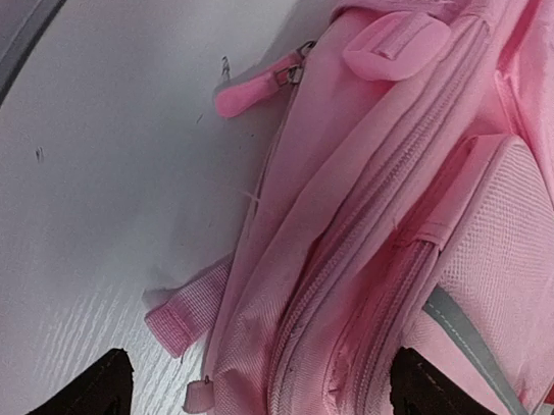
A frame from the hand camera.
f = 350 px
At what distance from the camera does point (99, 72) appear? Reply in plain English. The z-distance from the camera to point (99, 72) is 14.8 centimetres.
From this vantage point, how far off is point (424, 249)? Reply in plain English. Point (424, 249) has a depth from the camera of 10.5 centimetres.
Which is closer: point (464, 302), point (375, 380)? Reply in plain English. Of the two, point (464, 302) and point (375, 380), the one nearest the camera is point (375, 380).
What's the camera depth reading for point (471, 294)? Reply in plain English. Relative to the camera, point (471, 294) sits at a depth of 12.5 centimetres.
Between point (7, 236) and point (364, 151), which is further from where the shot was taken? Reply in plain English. Comparing how far point (364, 151) and point (7, 236) are from the camera, the farther is point (7, 236).
